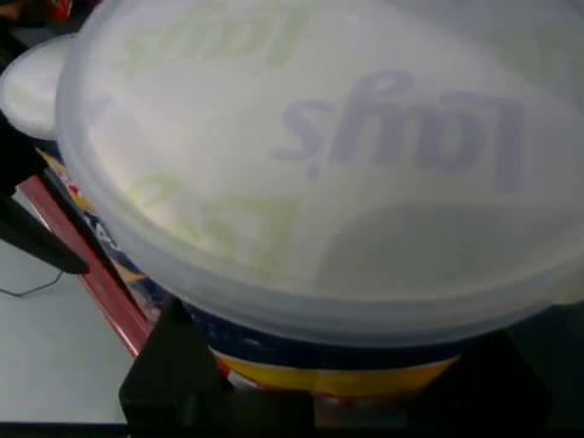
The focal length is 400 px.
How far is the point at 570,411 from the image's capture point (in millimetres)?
272

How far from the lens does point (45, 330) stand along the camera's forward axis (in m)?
1.197

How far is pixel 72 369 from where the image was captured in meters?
1.132

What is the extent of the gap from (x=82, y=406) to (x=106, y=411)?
74 millimetres

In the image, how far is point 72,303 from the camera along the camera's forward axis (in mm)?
1241

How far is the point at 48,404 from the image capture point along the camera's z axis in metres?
1.084

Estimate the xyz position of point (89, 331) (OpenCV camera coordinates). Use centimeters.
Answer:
(-61.5, 34.2, 119.0)

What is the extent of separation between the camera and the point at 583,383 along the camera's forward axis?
0.922 ft

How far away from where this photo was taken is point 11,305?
4.077ft

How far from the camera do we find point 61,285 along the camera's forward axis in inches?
50.22

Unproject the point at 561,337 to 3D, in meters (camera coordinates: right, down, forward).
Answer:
(0.198, 0.087, 0.300)

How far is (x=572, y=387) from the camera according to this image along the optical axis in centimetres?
27.9

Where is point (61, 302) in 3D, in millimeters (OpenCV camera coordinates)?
(-734, 266, 1245)
